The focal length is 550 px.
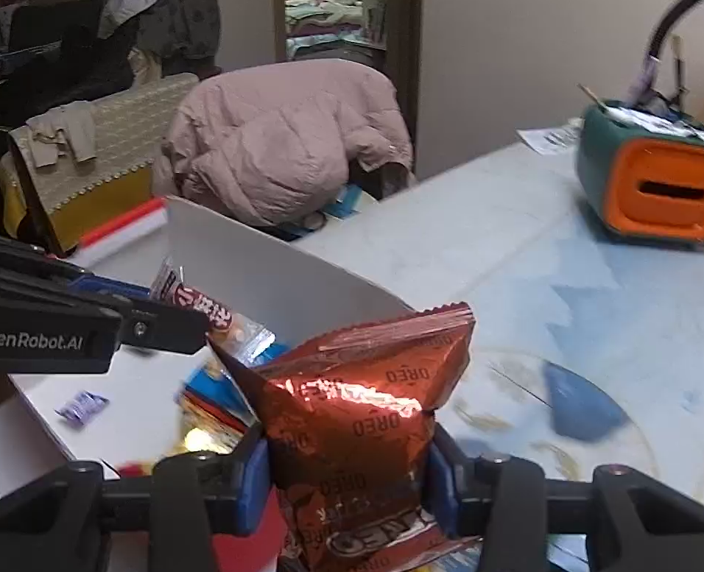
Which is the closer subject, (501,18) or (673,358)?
(673,358)

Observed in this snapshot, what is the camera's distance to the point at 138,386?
0.43 m

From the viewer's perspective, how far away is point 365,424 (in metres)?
0.12

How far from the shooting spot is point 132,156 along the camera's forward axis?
1774mm

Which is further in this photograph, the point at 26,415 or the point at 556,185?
the point at 556,185

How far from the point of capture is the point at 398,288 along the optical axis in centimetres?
54.5

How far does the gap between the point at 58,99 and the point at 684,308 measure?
6.117 ft

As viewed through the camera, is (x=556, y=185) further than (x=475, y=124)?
No

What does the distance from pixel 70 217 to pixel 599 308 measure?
67.03 inches

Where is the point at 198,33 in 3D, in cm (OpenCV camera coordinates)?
(-56.4, -93.6, 181.8)

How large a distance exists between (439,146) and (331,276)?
44.05 inches

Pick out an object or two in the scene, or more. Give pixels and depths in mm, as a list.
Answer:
- Oreo bag (362,415): 120 mm

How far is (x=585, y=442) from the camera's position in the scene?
15.11 inches

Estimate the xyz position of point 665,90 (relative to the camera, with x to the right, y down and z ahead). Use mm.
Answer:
(611, -388, 897)

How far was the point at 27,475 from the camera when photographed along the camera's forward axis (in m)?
0.35

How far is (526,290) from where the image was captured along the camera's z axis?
0.54 m

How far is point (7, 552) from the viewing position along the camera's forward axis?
5.5cm

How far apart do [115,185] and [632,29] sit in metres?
1.63
